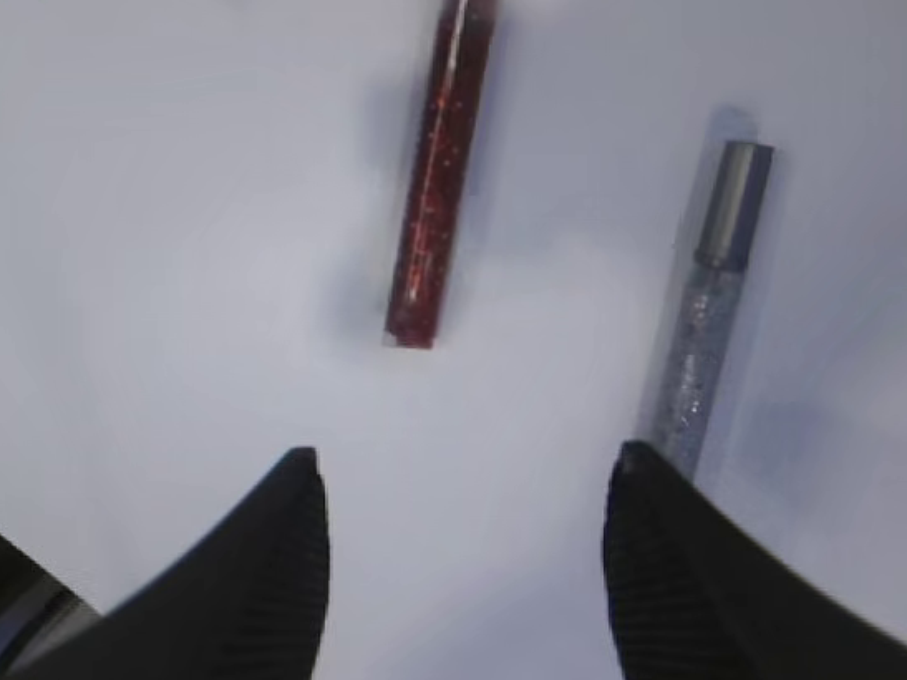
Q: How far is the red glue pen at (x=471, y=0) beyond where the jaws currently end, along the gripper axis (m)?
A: 0.114 meters
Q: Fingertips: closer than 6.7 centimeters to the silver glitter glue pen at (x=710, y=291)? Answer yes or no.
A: No
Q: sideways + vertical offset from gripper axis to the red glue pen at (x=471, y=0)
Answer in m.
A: Right 0.004 meters; up 0.057 meters
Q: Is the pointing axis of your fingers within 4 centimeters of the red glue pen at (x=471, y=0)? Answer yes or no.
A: No
